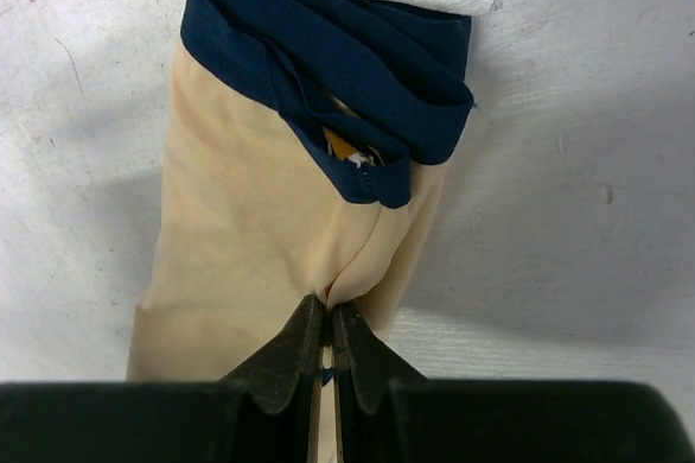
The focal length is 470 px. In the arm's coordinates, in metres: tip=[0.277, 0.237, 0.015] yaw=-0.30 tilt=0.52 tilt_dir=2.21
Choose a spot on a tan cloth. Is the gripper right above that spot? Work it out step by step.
Tan cloth: pixel (259, 233)
Going straight down, the gripper lands at: (334, 280)
Offset right in the image: about -0.023 m
Offset up in the image: about 0.017 m
Image right, in the arm's axes = (cos(yaw), sin(yaw)) = (cos(-0.30), sin(-0.30)) = (0.955, -0.296)
Image up, in the arm's axes = (-sin(yaw), cos(yaw)) = (0.296, 0.955)
Move = offset right * image right + offset up * image up = -0.023 * (0.955, -0.296) + 0.017 * (0.296, 0.955) = (-0.017, 0.023) m
Goal = tip + move = (0.277, 0.237) + (-0.017, 0.023) = (0.260, 0.260) m
Distance to move = sqrt((-0.017)^2 + 0.023^2) = 0.029 m
Lined up (within 0.02 m)? 0.029 >= 0.02, so no
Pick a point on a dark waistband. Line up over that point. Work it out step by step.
Dark waistband: pixel (288, 39)
Going straight down, the gripper lands at: (334, 280)
Offset right in the image: about -0.007 m
Offset up in the image: about 0.077 m
Image right, in the arm's axes = (cos(yaw), sin(yaw)) = (cos(-0.30), sin(-0.30)) = (0.955, -0.296)
Image up, in the arm's axes = (-sin(yaw), cos(yaw)) = (0.296, 0.955)
Move = offset right * image right + offset up * image up = -0.007 * (0.955, -0.296) + 0.077 * (0.296, 0.955) = (0.016, 0.076) m
Goal = tip + move = (0.277, 0.237) + (0.016, 0.076) = (0.293, 0.313) m
Distance to move = sqrt(0.016^2 + 0.076^2) = 0.078 m
Lined up already (within 0.02 m)? 0.078 >= 0.02, so no
